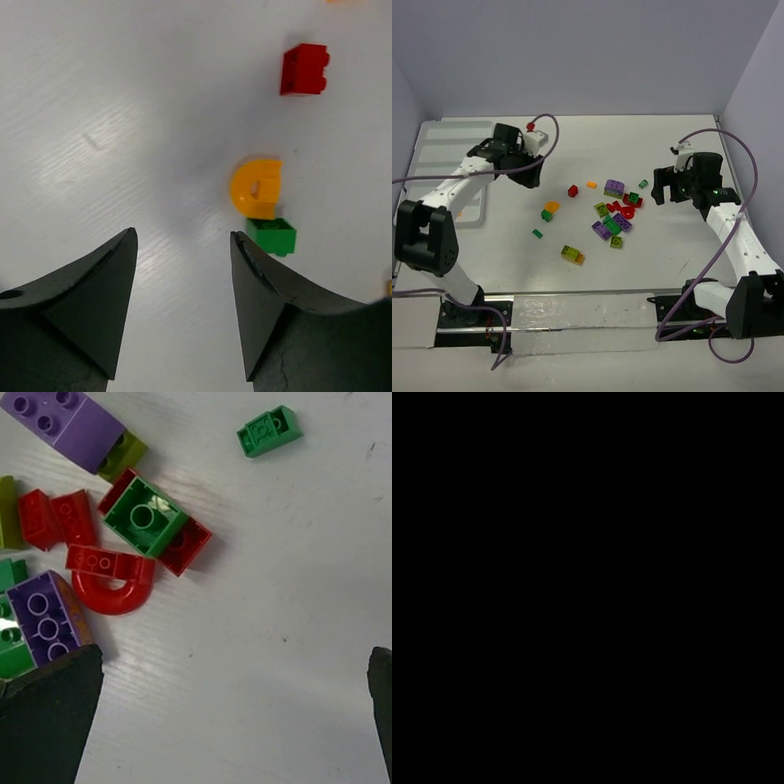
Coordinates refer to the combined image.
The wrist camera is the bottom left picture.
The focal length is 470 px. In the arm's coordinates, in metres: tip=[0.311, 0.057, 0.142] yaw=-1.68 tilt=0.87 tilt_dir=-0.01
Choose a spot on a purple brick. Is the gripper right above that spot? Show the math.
Purple brick: at (60, 411)
Where the gripper would land: (270, 627)
Offset right in the image ≈ -0.102 m
Offset up in the image ≈ 0.112 m
Image right, in the arm's axes = (cos(yaw), sin(yaw)) = (cos(-1.68), sin(-1.68)) = (-0.109, -0.994)
Image up, in the arm's axes = (-sin(yaw), cos(yaw)) = (0.994, -0.109)
Move = offset right × image right + offset up × image up = -0.102 × (-0.109, -0.994) + 0.112 × (0.994, -0.109) = (0.122, 0.089) m
New position = tip + move = (0.311, 0.057) + (0.122, 0.089) = (0.433, 0.146) m
Distance to move = √(0.122² + 0.089²) = 0.151 m
Lined up (within 0.02 m)? 0.151 ≥ 0.02, so no
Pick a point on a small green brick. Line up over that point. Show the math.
Small green brick: at (268, 431)
Where the gripper would land: (270, 627)
Offset right in the image ≈ 0.000 m
Offset up in the image ≈ 0.112 m
Image right, in the arm's axes = (cos(yaw), sin(yaw)) = (cos(-1.68), sin(-1.68)) = (-0.109, -0.994)
Image up, in the arm's axes = (-sin(yaw), cos(yaw)) = (0.994, -0.109)
Move = offset right × image right + offset up × image up = 0.000 × (-0.109, -0.994) + 0.112 × (0.994, -0.109) = (0.111, -0.012) m
New position = tip + move = (0.311, 0.057) + (0.111, -0.012) = (0.422, 0.045) m
Distance to move = √(0.111² + (-0.012)²) = 0.112 m
Lined up before the move (within 0.02 m)? 0.112 ≥ 0.02, so no
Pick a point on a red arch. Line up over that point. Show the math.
Red arch: at (114, 581)
Where the gripper would land: (270, 627)
Offset right in the image ≈ -0.097 m
Offset up in the image ≈ 0.028 m
Image right, in the arm's axes = (cos(yaw), sin(yaw)) = (cos(-1.68), sin(-1.68)) = (-0.109, -0.994)
Image up, in the arm's axes = (-sin(yaw), cos(yaw)) = (0.994, -0.109)
Move = offset right × image right + offset up × image up = -0.097 × (-0.109, -0.994) + 0.028 × (0.994, -0.109) = (0.038, 0.093) m
New position = tip + move = (0.311, 0.057) + (0.038, 0.093) = (0.349, 0.150) m
Distance to move = √(0.038² + 0.093²) = 0.100 m
Lined up before the move (within 0.02 m)? 0.100 ≥ 0.02, so no
